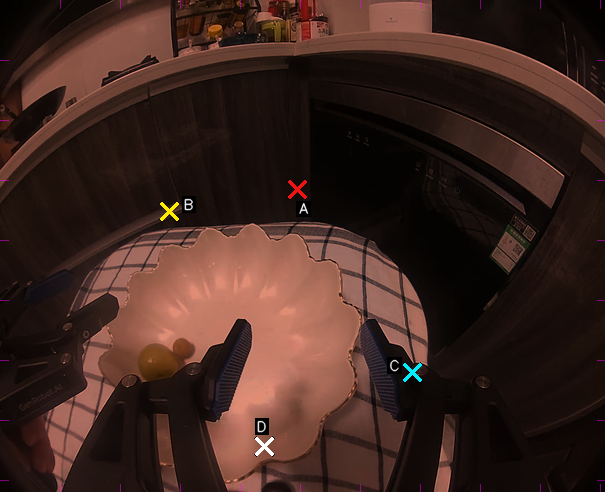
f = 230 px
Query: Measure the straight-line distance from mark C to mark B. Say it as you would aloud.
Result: Sixty-seven centimetres
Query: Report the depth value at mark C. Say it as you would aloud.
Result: Seven centimetres
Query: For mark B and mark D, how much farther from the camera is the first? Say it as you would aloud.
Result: Forty-one centimetres
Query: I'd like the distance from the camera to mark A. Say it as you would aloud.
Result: Seventy-five centimetres
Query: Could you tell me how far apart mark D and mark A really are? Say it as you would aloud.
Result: Seventy-two centimetres
